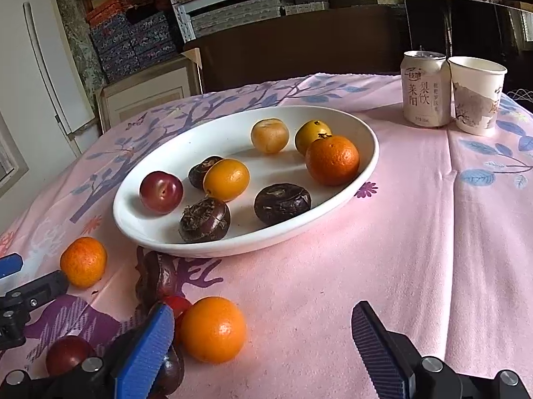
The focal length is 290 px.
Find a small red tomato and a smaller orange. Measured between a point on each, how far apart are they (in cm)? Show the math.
Small red tomato: at (160, 190), depth ≈ 24.9 cm
Smaller orange: at (83, 261), depth ≈ 21.2 cm
Gap in the image plane ≈ 8.5 cm
Depth gap = 24.9 − 21.2 = 3.7 cm
Straight-line distance = √(gap in the image plane² + depth gap²) = √(8.5² + 3.7²) = 9.3 cm
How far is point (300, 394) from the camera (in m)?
0.132
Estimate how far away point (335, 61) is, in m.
0.970
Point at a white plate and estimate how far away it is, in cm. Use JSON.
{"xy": [226, 136], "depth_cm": 36.2}
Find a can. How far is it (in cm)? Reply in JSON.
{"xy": [427, 83], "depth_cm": 26.7}
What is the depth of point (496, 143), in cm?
24.0
